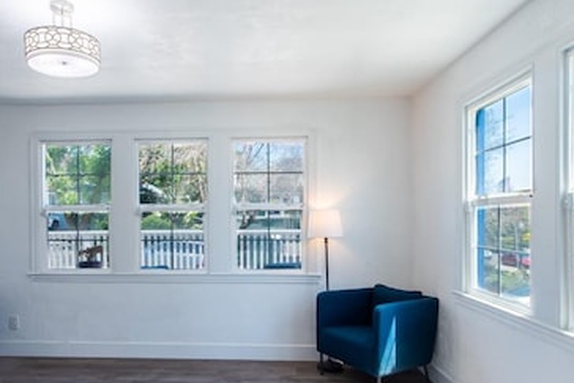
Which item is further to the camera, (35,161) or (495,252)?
(35,161)

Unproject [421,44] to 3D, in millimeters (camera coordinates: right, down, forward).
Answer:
(861, -950, 2877)

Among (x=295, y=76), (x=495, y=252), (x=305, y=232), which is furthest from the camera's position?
(x=305, y=232)

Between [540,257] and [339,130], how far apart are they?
212 cm

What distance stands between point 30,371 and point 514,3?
175 inches

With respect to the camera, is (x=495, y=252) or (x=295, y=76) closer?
(x=495, y=252)

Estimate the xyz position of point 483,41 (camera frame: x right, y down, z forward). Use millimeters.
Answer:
(1233, -945, 2857)

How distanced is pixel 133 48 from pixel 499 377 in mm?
3105

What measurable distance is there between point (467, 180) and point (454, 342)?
1.21 metres

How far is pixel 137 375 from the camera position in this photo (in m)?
3.27

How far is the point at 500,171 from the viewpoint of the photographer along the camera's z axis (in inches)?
111

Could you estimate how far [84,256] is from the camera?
150 inches

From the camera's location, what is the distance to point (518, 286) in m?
2.57

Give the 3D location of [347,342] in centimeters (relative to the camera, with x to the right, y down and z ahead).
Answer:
(46, 121, 321)

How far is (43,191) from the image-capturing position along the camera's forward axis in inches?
150

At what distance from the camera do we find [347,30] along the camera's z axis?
8.49ft

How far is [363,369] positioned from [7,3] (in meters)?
3.25

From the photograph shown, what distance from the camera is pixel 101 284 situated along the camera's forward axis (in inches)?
148

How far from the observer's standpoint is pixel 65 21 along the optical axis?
2.20 meters

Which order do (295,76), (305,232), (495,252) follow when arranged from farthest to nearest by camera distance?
(305,232), (295,76), (495,252)

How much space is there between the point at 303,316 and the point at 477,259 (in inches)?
63.0

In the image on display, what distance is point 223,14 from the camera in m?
2.30
